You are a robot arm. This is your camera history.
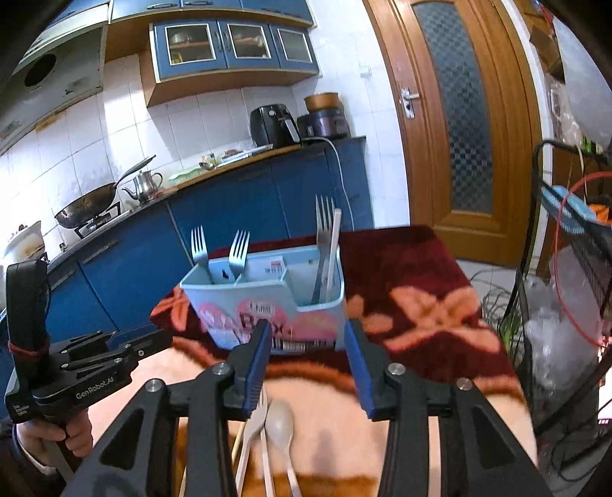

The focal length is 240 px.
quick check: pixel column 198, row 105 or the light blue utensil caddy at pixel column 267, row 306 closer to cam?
The light blue utensil caddy at pixel column 267, row 306.
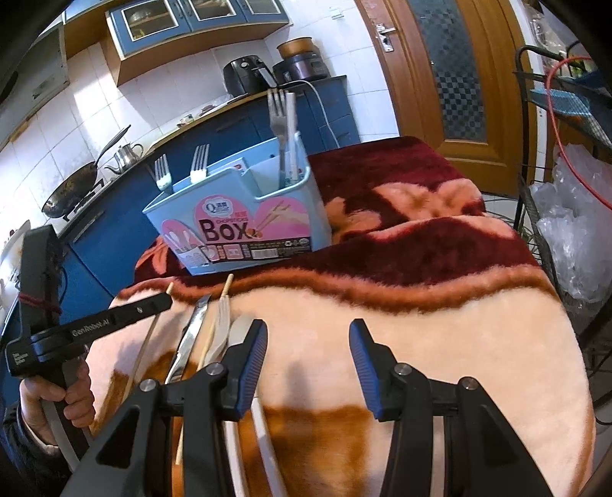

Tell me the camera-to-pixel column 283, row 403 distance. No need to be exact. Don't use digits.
One hundred twenty-six millimetres.
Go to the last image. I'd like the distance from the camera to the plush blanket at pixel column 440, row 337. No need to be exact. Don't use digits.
One hundred twenty-two millimetres.
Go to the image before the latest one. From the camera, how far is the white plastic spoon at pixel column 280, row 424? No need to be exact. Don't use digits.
One hundred eighty-three millimetres.
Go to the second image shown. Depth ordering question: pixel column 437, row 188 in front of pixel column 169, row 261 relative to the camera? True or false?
True.
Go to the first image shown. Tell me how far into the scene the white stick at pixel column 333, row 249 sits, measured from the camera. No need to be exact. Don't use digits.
Two hundred forty-three millimetres.
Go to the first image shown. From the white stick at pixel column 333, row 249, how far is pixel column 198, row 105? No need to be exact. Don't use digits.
One thousand three hundred seventy-two millimetres.
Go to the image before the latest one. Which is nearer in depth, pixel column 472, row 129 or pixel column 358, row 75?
Pixel column 472, row 129.
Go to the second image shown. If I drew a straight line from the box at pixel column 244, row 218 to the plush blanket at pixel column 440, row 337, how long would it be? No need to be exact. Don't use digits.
One hundred eighty-two millimetres.
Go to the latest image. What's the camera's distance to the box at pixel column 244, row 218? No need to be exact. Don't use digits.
Two hundred four millimetres.
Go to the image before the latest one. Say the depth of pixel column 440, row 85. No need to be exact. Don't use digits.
Seven hundred eighty-seven millimetres.
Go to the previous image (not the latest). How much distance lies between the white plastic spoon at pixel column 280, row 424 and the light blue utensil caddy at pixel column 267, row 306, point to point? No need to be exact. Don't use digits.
One hundred twenty millimetres.
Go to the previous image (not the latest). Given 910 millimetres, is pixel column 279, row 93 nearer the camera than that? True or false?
False.
